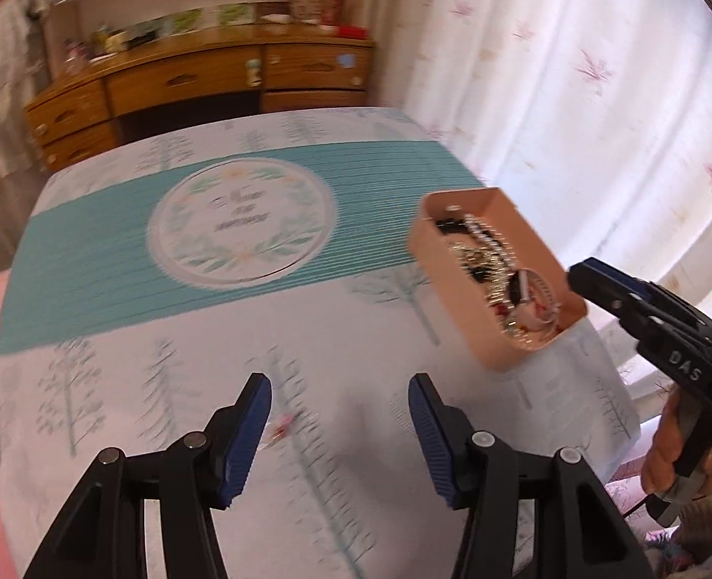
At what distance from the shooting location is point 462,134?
0.567 m

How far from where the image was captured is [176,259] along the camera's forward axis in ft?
0.850

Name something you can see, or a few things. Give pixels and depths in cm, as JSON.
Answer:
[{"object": "round emblem", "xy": [243, 224], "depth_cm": 29.6}, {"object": "cloth", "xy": [197, 341], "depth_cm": 21.9}]

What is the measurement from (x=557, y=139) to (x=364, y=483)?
50.3 centimetres

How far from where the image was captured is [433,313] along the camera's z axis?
26.9 centimetres

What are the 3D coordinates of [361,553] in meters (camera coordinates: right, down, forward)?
(0.006, 0.174, 0.150)

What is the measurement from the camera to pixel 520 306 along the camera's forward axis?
0.257m

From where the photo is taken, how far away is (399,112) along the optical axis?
1.741ft

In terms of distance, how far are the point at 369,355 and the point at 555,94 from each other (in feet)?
1.509

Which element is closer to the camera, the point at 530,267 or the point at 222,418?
the point at 222,418

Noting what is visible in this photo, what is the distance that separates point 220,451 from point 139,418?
0.552 ft

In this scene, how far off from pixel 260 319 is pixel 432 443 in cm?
18.4

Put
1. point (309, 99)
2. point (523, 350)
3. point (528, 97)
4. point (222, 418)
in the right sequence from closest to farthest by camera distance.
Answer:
point (222, 418)
point (523, 350)
point (528, 97)
point (309, 99)

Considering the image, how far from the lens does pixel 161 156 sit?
1.163 ft

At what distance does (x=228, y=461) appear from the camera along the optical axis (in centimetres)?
6.9

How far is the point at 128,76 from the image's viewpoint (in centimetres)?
56.8

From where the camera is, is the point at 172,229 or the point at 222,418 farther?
the point at 172,229

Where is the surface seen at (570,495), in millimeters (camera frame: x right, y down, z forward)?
(52, 49, 48)
